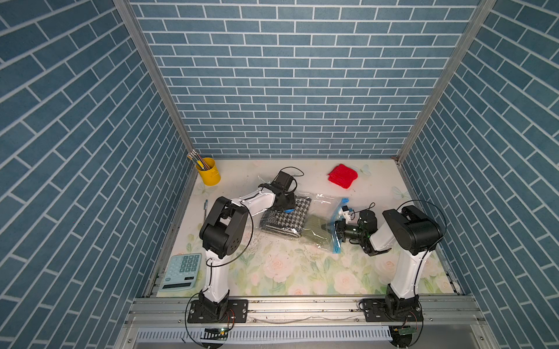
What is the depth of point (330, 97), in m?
0.982
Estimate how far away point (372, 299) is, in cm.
77.1
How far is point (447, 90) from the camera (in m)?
0.909
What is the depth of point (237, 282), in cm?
81.5
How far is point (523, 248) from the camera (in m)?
0.611
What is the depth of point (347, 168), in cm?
116.5
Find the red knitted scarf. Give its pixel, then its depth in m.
(342, 175), 1.102 m
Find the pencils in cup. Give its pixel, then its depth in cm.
(194, 156), 101.8 cm
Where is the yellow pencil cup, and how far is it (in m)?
(211, 177), 1.057 m
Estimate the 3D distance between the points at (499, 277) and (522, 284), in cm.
6.3
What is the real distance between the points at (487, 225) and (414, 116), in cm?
58.3
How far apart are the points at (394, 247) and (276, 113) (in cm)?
80.4
